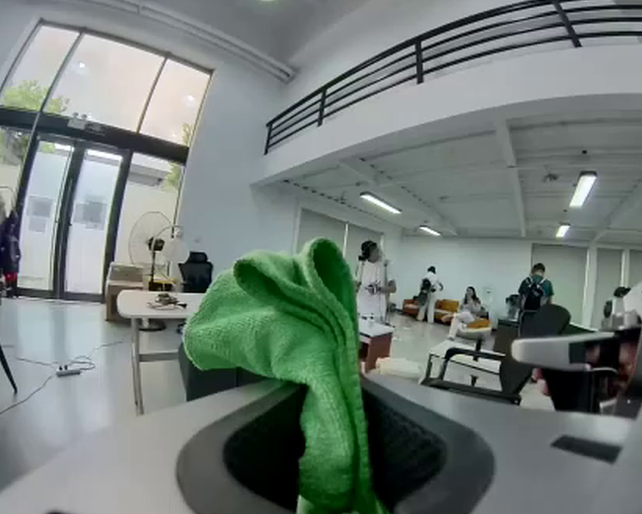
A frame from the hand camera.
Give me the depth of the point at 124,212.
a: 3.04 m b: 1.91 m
a
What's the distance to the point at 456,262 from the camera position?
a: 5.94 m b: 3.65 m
a
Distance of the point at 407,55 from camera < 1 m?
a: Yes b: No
b
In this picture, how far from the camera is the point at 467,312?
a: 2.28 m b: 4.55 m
b
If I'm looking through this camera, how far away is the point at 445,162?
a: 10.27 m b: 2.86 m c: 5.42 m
b
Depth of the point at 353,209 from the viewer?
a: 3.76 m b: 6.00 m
b
